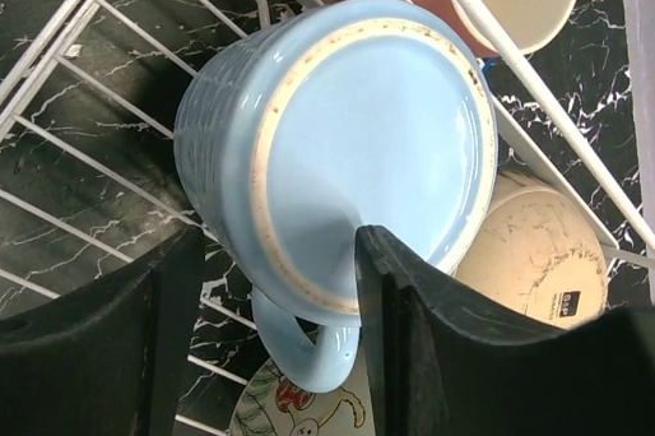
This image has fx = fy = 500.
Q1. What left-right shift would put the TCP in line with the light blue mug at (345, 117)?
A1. 19 mm right or so.

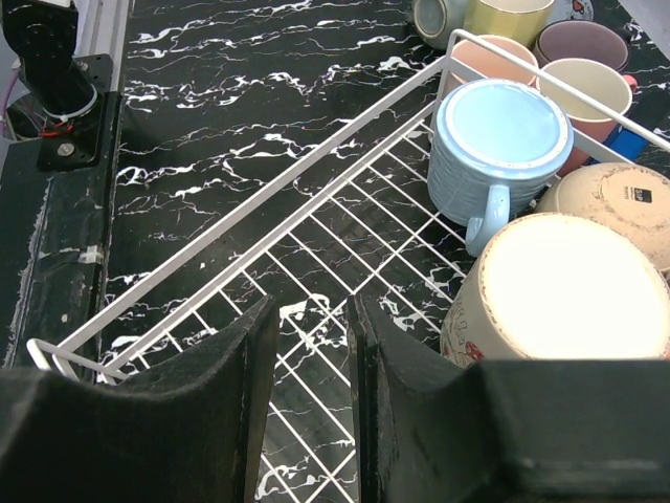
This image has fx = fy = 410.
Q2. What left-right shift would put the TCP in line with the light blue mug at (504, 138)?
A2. 135 mm right or so.

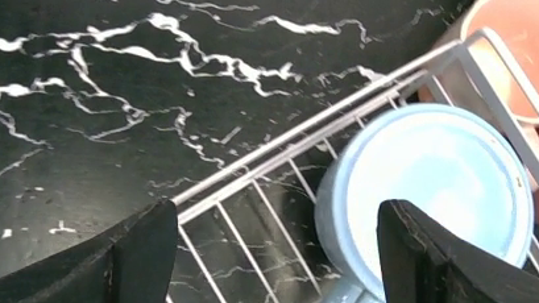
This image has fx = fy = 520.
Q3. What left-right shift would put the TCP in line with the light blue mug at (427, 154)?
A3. 67 mm right or so.

